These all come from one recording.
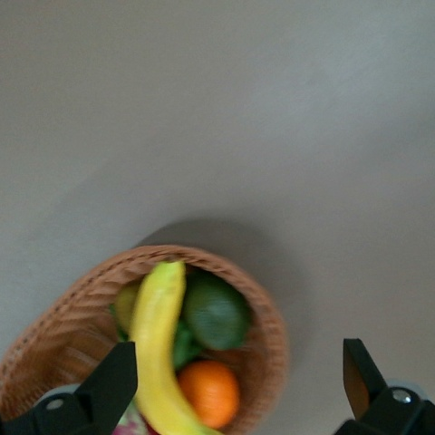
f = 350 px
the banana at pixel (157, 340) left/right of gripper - left
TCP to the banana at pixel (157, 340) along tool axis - 0.16 metres
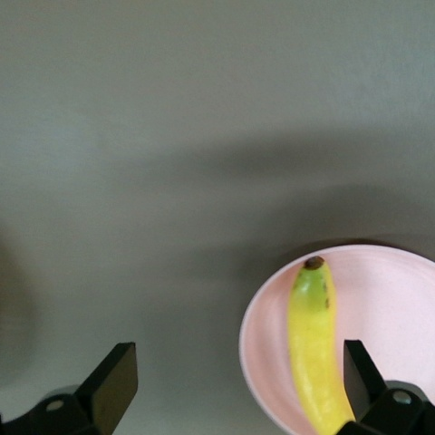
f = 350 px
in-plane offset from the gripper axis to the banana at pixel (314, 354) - 0.05 metres right / 0.06 metres down
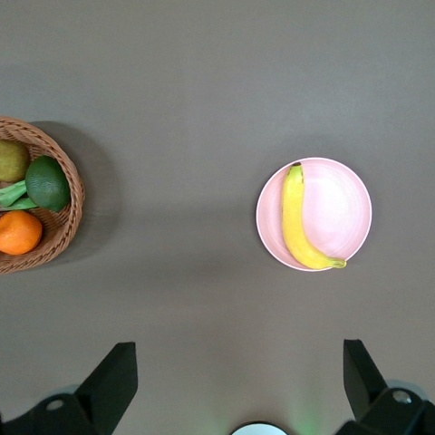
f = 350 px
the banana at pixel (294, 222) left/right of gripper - right
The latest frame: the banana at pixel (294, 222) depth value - 0.59 metres
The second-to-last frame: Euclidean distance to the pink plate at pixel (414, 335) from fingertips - 0.18 metres
